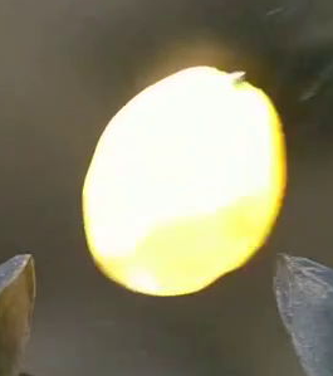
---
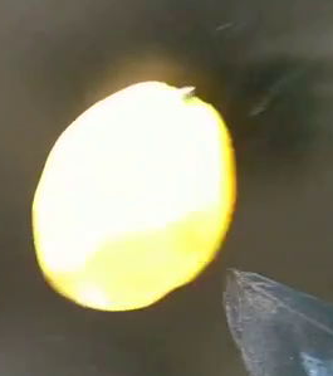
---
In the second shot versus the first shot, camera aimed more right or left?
right

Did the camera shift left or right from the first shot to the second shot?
right

